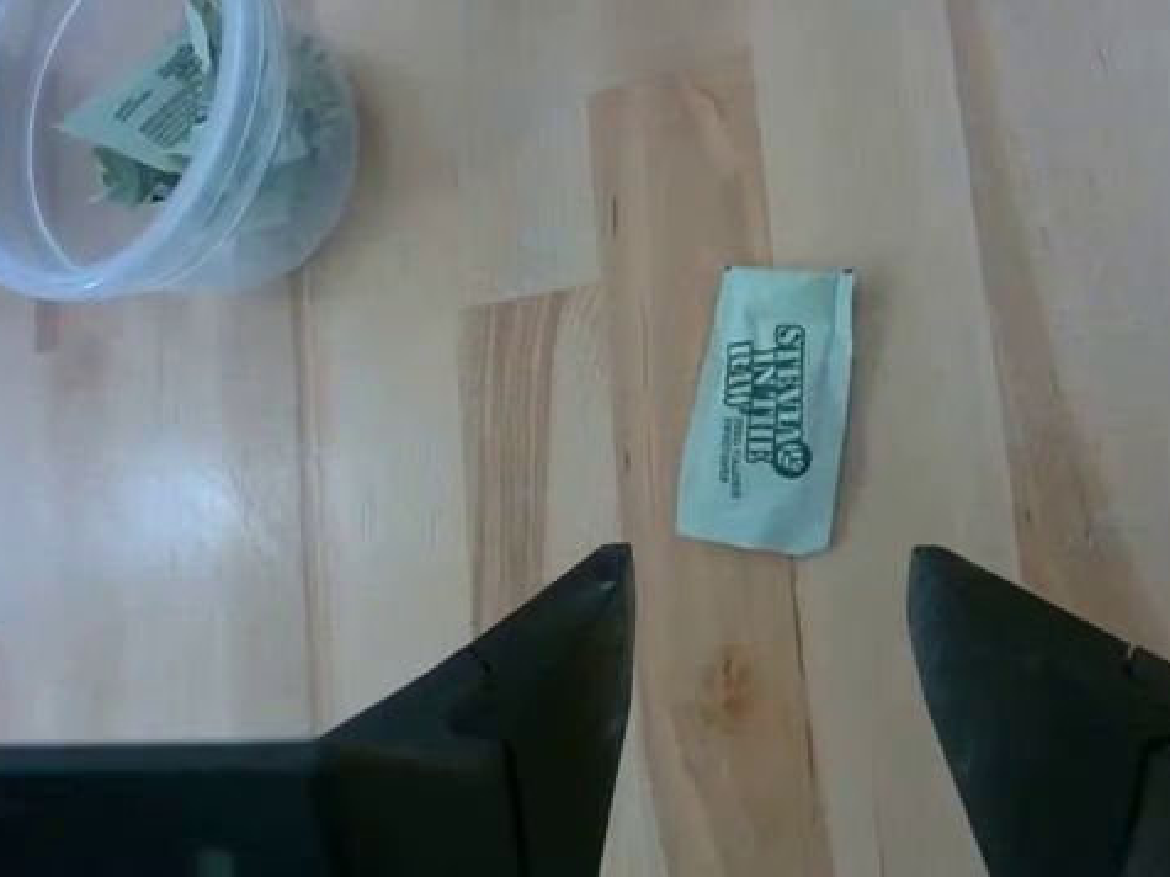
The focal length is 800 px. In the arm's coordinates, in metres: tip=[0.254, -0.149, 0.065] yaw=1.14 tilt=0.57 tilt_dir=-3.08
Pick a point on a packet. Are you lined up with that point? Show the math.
Packet: pixel (764, 444)
Where the gripper would land: (837, 572)
Error right in the image ~ -0.014 m
Error up in the image ~ 0.028 m
Image right, in the arm's axes = (cos(yaw), sin(yaw)) = (cos(1.14), sin(1.14)) = (0.418, 0.909)
Image up, in the arm's axes = (-sin(yaw), cos(yaw)) = (-0.909, 0.418)
Move = error right * image right + error up * image up = -0.014 * (0.418, 0.909) + 0.028 * (-0.909, 0.418) = (-0.031, -0.001) m
Goal = tip + move = (0.254, -0.149) + (-0.031, -0.001) = (0.223, -0.150) m
Distance to move = sqrt((-0.031)**2 + (-0.001)**2) = 0.031 m
Lined up (within 0.02 m)? 0.031 >= 0.02, so no
